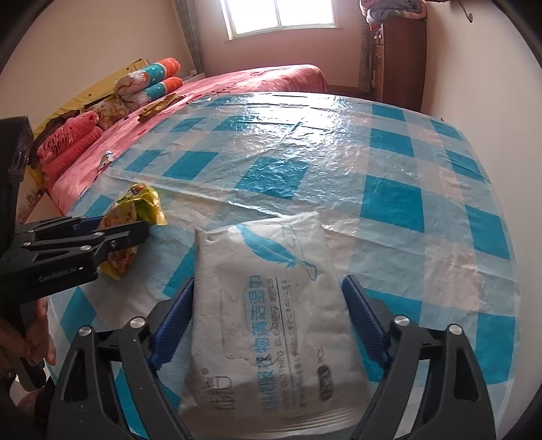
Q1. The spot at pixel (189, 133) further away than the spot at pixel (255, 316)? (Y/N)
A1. Y.

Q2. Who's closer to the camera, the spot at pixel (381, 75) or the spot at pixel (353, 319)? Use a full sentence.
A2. Comparing the spot at pixel (381, 75) and the spot at pixel (353, 319), the smaller distance from the camera belongs to the spot at pixel (353, 319).

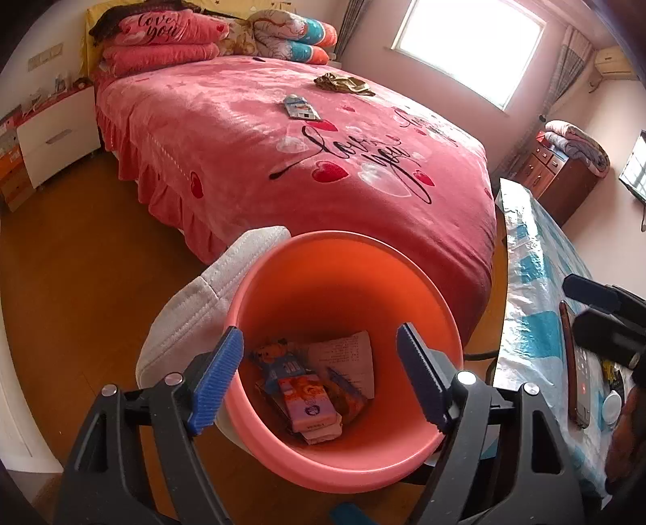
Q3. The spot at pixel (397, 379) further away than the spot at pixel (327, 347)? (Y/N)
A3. N.

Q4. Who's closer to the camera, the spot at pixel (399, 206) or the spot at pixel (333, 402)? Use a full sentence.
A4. Comparing the spot at pixel (399, 206) and the spot at pixel (333, 402), the smaller distance from the camera belongs to the spot at pixel (333, 402).

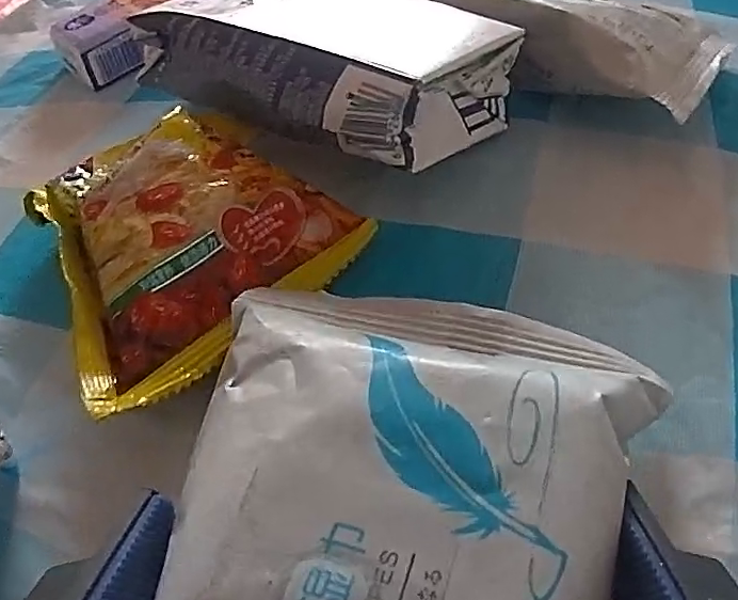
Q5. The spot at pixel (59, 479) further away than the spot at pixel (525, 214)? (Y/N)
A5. N.

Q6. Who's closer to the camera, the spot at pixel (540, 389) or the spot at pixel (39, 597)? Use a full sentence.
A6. Comparing the spot at pixel (540, 389) and the spot at pixel (39, 597), the smaller distance from the camera belongs to the spot at pixel (39, 597).

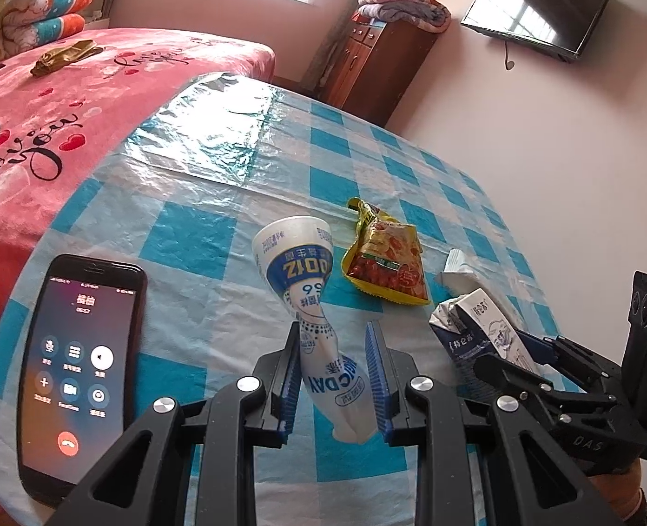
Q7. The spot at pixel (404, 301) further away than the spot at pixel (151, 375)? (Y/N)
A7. Y.

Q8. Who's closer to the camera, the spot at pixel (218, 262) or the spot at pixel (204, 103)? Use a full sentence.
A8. Comparing the spot at pixel (218, 262) and the spot at pixel (204, 103), the smaller distance from the camera belongs to the spot at pixel (218, 262).

